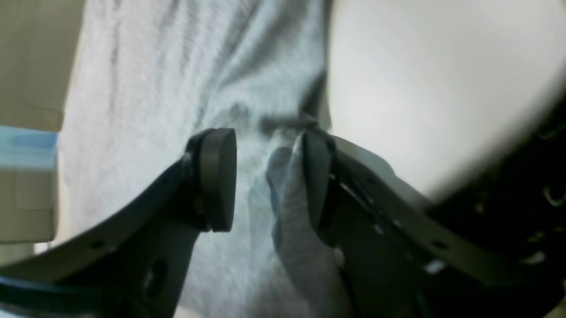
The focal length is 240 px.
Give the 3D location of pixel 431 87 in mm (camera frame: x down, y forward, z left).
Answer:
(-30, 101, -62)

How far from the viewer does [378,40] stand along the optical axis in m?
0.117

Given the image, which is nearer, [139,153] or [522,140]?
[522,140]

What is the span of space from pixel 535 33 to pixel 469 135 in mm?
39

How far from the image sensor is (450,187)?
9.1cm

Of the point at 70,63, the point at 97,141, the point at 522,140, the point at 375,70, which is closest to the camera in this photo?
the point at 522,140

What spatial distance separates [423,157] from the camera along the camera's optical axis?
0.332 ft

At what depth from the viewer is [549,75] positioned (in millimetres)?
79

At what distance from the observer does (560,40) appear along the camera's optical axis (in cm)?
7.8

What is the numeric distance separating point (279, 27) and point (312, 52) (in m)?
0.031

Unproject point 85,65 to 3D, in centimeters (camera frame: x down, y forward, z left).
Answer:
(-19.4, 49.5, 41.0)

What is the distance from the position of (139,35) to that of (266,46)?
0.854ft

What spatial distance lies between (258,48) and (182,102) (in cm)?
11.3

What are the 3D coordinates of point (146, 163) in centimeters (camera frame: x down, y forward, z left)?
(0.5, 26.9, 15.3)

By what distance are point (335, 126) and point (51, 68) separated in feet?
2.444

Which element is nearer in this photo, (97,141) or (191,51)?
(191,51)

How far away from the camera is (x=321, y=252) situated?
0.113 metres

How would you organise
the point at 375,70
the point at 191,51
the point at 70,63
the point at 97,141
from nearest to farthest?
the point at 375,70
the point at 191,51
the point at 97,141
the point at 70,63

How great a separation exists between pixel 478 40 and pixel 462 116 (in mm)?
30

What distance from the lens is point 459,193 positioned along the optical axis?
0.089 meters

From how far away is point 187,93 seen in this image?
0.225 metres

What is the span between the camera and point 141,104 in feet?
0.960

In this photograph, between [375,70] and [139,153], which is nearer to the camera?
[375,70]
